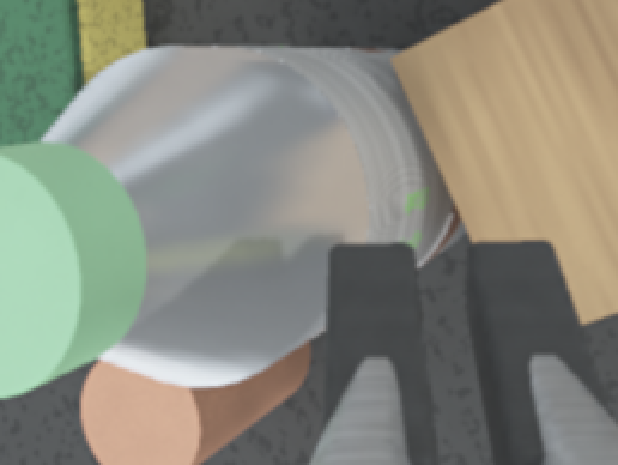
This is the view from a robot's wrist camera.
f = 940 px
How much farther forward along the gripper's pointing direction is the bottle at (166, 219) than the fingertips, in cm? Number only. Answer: 0.8
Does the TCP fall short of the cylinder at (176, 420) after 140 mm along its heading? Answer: Nope
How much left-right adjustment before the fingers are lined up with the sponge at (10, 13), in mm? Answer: left 100
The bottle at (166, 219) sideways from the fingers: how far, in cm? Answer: left 3.6
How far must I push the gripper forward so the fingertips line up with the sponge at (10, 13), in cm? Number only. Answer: 13.4
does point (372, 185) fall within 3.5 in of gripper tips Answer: Yep
